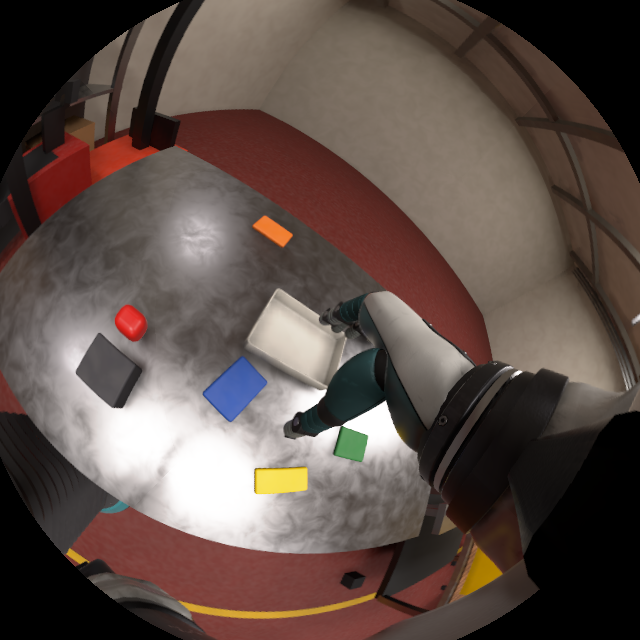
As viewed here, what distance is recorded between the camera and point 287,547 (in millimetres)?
265

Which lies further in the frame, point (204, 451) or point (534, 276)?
point (534, 276)

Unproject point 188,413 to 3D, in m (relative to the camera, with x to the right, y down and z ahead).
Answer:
(-0.245, 0.174, 0.311)

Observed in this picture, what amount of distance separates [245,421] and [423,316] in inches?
116.10

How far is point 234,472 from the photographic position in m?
0.307

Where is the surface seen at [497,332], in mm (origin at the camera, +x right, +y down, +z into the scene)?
(6201, 437, 5478)

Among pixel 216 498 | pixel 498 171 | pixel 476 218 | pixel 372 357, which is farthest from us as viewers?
pixel 476 218

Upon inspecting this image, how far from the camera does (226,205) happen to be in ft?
1.810

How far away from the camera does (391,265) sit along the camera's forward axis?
282.2 cm

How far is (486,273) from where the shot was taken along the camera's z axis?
16.896 feet

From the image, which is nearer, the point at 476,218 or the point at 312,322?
the point at 312,322

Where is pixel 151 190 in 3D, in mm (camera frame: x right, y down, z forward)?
(-517, -398, 407)

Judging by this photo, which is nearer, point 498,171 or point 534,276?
point 498,171

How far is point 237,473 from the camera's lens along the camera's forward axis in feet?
1.015

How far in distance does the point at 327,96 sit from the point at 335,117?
0.630m

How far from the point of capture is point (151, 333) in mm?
322

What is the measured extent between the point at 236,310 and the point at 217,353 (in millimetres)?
111

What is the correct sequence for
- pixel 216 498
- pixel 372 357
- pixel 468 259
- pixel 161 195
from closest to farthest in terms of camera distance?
pixel 372 357 → pixel 216 498 → pixel 161 195 → pixel 468 259

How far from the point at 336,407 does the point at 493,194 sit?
6439 mm

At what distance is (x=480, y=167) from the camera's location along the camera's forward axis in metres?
3.051

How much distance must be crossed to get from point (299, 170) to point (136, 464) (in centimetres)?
347.6

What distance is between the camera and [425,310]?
2.923 metres

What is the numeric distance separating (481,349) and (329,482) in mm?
5990
